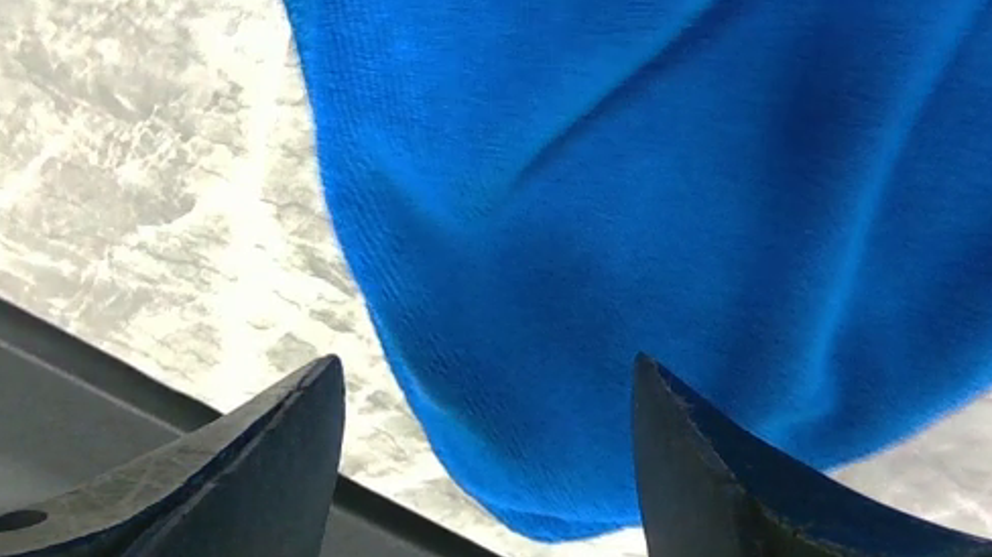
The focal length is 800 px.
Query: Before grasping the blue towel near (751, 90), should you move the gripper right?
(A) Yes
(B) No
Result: (A)
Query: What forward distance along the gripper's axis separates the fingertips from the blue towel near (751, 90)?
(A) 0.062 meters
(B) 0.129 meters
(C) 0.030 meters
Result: (C)
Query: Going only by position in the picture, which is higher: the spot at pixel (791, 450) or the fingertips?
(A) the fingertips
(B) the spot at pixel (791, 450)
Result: (A)
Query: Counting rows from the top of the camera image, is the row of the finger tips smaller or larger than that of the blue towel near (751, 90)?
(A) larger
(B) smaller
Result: (A)
